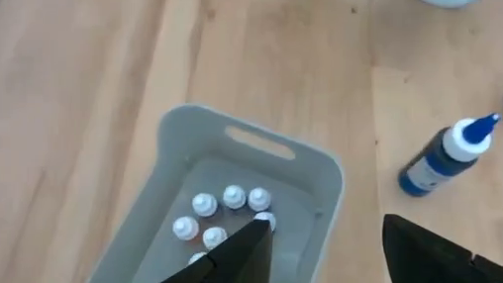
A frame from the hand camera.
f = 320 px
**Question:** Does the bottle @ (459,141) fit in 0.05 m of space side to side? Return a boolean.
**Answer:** True

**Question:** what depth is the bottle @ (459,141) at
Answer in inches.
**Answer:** About 8.3 in.

